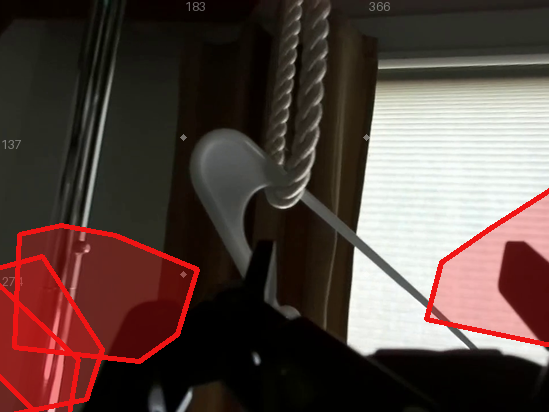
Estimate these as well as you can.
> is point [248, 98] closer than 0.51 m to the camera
no
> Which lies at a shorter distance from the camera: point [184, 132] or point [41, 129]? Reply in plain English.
The closer one is point [184, 132].
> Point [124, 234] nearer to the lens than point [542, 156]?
no
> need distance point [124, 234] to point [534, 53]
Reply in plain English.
The distance is about 1.38 m.
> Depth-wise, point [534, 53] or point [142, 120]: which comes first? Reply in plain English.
Going with point [534, 53].
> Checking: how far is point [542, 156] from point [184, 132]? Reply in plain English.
The distance is about 1.03 m.
